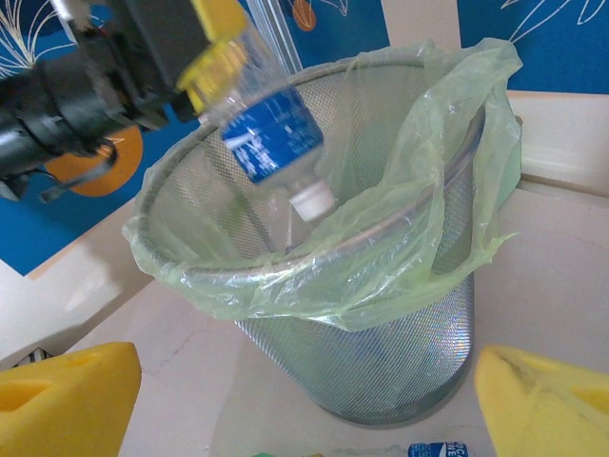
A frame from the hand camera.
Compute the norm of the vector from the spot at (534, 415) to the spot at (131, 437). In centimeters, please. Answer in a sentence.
The estimated distance from the spot at (131, 437) to the spot at (534, 415) is 53.5 centimeters.
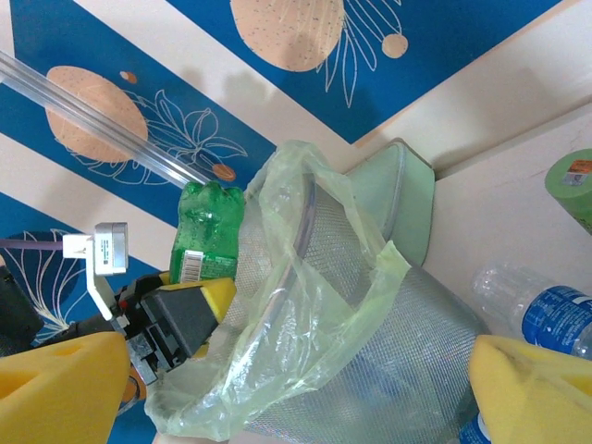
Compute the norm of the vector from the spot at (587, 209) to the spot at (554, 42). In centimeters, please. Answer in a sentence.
The estimated distance from the spot at (554, 42) to the spot at (587, 209) is 25.4 centimeters.
